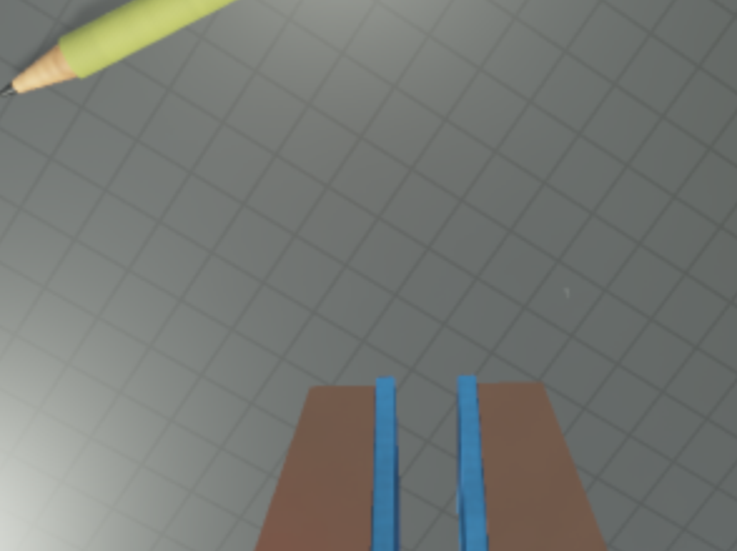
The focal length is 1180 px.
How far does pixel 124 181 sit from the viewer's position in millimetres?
212

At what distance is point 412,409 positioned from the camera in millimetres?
230

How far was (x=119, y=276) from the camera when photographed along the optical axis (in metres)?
0.219

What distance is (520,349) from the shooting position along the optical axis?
0.226 meters
